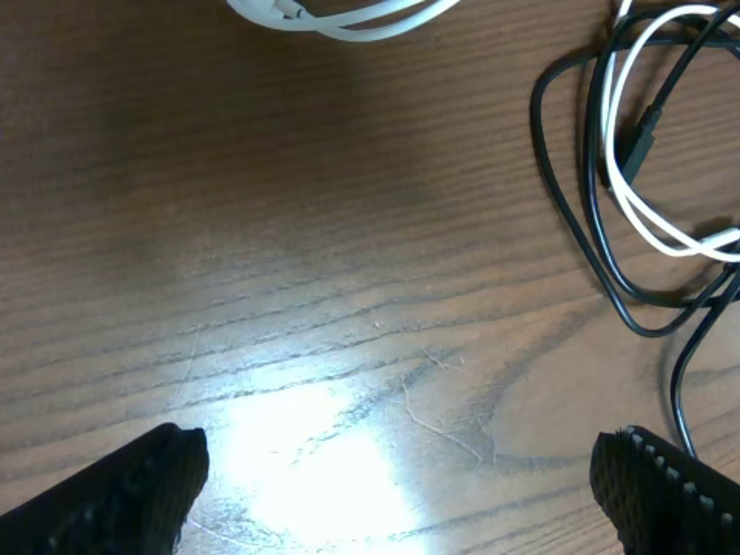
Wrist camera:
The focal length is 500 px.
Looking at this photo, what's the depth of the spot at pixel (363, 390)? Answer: Approx. 18.9 centimeters.
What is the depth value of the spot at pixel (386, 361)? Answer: Approx. 18.9 centimeters.
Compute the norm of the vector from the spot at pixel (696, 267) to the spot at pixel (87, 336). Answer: Approx. 24.4 centimeters.
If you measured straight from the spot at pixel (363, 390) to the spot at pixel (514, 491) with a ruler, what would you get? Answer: Approx. 8.4 centimeters.
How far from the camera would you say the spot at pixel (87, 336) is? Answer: Approx. 16.6 centimeters.
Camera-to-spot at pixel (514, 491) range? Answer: Approx. 21.1 centimeters.
